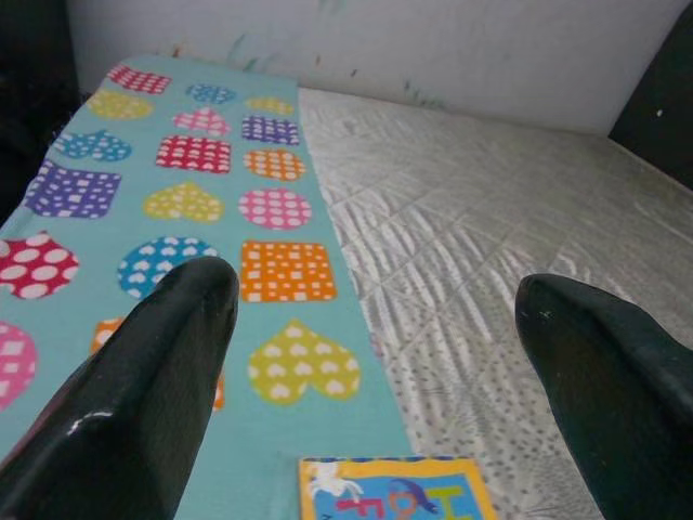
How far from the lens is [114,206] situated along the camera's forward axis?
66.8 cm

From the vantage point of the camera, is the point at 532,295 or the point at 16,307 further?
the point at 16,307

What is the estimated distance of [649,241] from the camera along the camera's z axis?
1014mm

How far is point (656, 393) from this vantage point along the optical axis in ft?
0.201

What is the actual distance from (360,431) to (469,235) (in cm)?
49.1

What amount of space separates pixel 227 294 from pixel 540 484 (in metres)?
0.478

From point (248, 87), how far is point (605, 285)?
98.7cm

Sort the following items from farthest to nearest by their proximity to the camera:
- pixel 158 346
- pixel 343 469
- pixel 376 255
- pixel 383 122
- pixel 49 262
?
pixel 383 122, pixel 376 255, pixel 49 262, pixel 343 469, pixel 158 346

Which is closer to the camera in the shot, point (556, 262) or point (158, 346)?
point (158, 346)

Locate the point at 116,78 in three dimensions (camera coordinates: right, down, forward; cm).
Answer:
(-54.6, -41.6, 100.8)

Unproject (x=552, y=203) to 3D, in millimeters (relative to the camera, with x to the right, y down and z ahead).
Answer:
(483, -134, 1056)

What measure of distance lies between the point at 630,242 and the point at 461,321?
599 mm

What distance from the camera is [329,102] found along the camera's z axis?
1280 mm

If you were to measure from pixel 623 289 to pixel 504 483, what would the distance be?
520 mm

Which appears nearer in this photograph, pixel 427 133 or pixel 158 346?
pixel 158 346

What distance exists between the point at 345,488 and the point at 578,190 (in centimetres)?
106.5

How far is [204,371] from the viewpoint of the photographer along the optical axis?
0.081m

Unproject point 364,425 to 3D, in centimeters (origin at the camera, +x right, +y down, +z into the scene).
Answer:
(1.3, 17.4, 45.8)

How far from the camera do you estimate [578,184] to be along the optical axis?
1.211 m

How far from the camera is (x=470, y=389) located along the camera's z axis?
53.4 cm

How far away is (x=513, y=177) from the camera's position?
44.82 inches

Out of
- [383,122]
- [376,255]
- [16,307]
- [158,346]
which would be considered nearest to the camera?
[158,346]

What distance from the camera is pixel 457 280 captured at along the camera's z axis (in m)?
0.709
